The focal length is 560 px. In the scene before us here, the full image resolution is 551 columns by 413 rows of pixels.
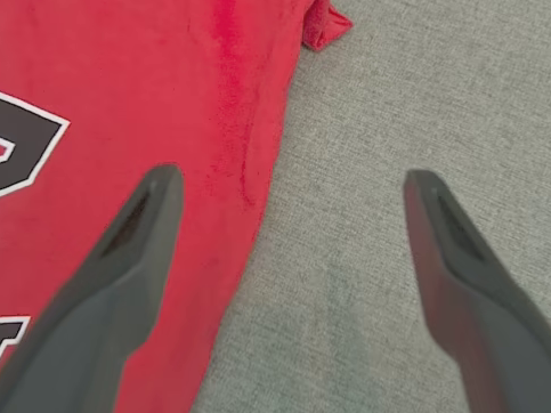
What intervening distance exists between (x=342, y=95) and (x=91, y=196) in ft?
0.365

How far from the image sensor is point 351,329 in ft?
0.707

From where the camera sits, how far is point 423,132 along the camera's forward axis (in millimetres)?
229

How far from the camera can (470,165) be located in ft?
0.740

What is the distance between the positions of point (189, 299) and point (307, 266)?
0.150ft

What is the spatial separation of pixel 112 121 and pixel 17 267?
0.068 meters

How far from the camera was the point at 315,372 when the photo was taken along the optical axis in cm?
21.4

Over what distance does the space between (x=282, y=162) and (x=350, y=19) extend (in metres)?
0.073

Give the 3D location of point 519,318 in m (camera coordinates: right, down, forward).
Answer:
(0.032, 0.015, 0.076)

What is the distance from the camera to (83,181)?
23.0 centimetres

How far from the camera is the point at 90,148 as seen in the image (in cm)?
23.3

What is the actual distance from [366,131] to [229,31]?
73mm

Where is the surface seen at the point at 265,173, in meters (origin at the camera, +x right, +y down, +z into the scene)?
(-0.004, -0.013, 0.223)

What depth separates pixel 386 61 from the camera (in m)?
0.237

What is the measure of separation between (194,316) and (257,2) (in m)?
0.132

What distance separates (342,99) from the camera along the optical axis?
233 mm

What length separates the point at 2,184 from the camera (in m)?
0.232

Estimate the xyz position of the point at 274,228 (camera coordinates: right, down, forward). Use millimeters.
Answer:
(-1, 8, 223)
